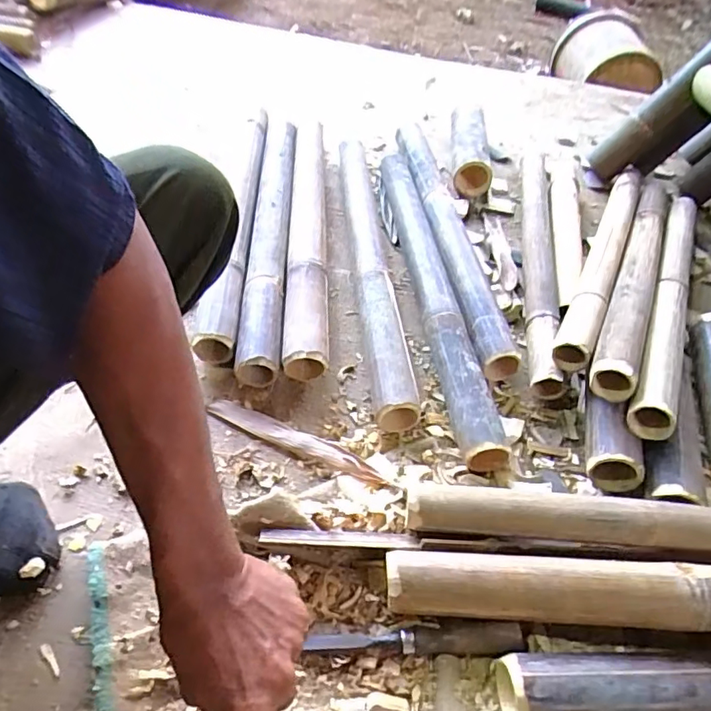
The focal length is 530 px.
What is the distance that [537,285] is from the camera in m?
0.772

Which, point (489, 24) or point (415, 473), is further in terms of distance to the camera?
point (489, 24)

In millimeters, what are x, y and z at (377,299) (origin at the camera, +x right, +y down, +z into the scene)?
(30, -77, 726)

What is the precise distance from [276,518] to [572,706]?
302 mm

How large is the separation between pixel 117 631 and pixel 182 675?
0.167 metres

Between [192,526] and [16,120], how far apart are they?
24.5 cm

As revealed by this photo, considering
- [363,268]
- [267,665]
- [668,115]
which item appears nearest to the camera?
[267,665]

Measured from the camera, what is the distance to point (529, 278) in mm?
797

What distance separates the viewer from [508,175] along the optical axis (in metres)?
1.050

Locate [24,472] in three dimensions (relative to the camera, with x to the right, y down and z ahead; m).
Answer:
(-0.355, 0.125, 0.569)

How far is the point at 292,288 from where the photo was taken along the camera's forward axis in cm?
72.8

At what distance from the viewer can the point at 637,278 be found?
2.395ft

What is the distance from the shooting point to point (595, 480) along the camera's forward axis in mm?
603

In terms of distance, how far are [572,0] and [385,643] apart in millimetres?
2606

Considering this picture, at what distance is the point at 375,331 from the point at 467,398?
14.8 cm

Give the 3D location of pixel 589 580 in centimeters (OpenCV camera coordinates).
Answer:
(20.8, 20.0, 47.4)

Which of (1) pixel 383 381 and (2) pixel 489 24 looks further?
(2) pixel 489 24

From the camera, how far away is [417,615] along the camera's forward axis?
19.45 inches

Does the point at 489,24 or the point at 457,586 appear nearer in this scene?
the point at 457,586

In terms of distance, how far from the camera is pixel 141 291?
32.1cm

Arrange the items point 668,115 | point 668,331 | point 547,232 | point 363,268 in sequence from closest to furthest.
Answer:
1. point 668,331
2. point 363,268
3. point 547,232
4. point 668,115

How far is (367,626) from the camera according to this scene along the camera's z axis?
19.72 inches

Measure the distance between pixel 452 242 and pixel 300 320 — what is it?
276 millimetres
